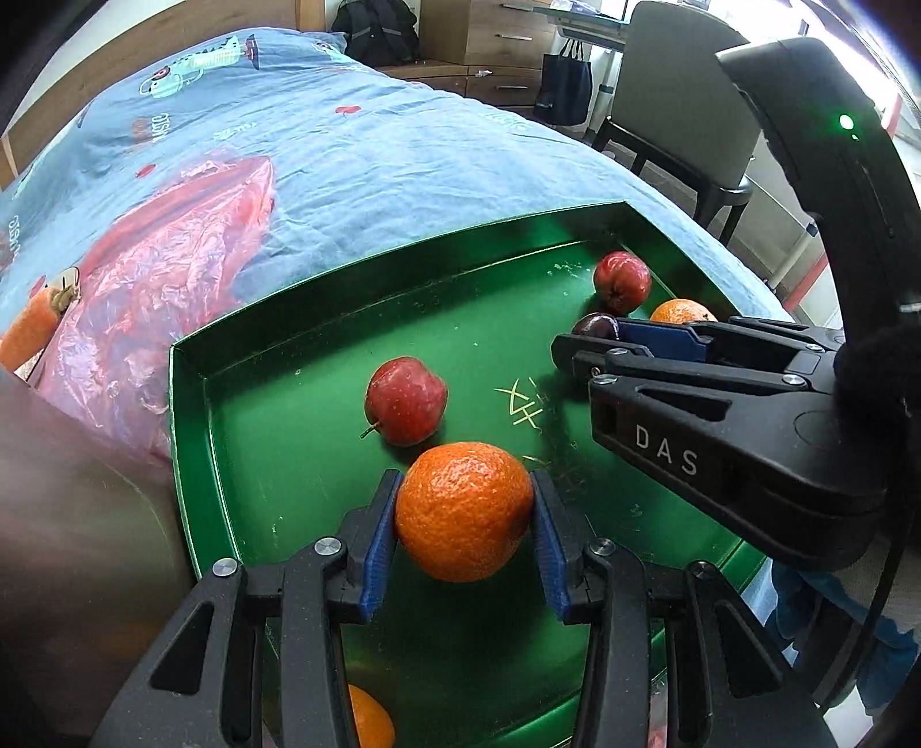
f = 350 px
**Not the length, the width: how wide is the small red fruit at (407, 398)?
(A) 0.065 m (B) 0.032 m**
(B)

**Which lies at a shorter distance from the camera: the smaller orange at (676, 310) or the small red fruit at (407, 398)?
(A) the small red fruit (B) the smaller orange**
(A)

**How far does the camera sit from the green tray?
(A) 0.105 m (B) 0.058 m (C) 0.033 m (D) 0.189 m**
(A)

